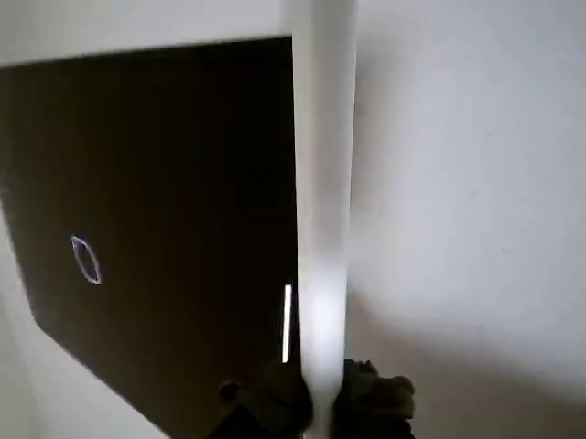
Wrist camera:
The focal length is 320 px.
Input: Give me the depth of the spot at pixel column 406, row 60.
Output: 0.095 m
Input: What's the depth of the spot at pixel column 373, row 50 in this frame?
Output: 0.099 m
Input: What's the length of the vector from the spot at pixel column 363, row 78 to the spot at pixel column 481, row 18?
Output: 0.033 m
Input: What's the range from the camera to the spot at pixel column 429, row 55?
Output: 0.091 m
